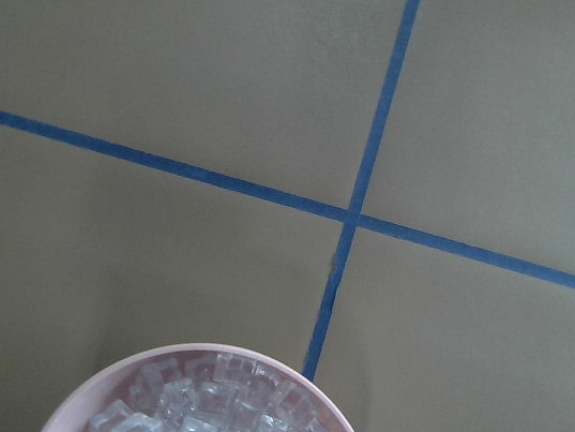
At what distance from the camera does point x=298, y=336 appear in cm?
37.4 centimetres
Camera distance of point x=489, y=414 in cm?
37.4 centimetres
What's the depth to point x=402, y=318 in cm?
37.6 centimetres
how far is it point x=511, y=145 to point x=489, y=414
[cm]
20.8 centimetres
